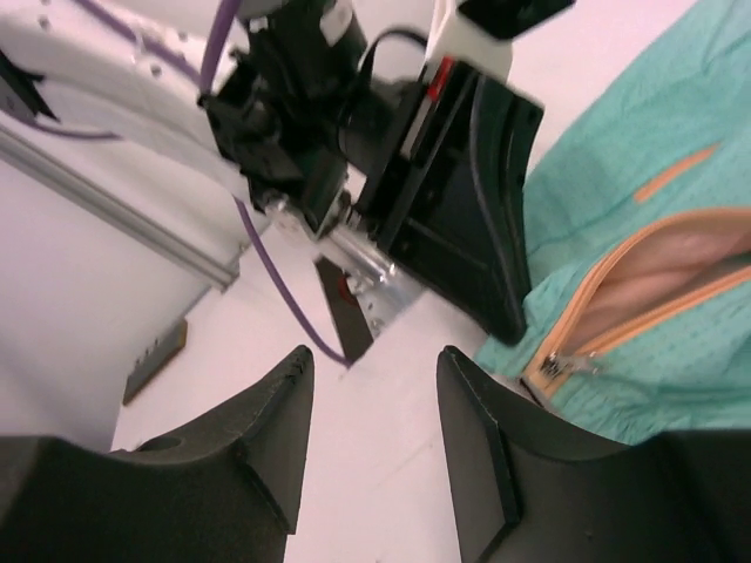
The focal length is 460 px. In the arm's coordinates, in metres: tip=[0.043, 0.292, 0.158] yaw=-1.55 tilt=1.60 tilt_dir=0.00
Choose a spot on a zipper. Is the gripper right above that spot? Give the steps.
Zipper: pixel (548, 370)
Spot straight below the gripper: (594, 498)
Offset right in the image ≈ 0.026 m (measured parallel to the ground, though from here the point appears left of the landing spot)
Offset up in the image ≈ 0.023 m
Image right, in the arm's axes = (cos(yaw), sin(yaw)) = (cos(-1.55), sin(-1.55)) = (0.021, -1.000)
Image up, in the arm's axes = (-sin(yaw), cos(yaw)) = (1.000, 0.021)
Move = offset right × image right + offset up × image up = 0.026 × (0.021, -1.000) + 0.023 × (1.000, 0.021) = (0.024, -0.026) m
New position = tip + move = (0.043, 0.292) + (0.024, -0.026) = (0.067, 0.266) m
Length of the move = √(0.024² + (-0.026)²) = 0.035 m
Lined up (within 0.02 m)? 0.035 ≥ 0.02, so no
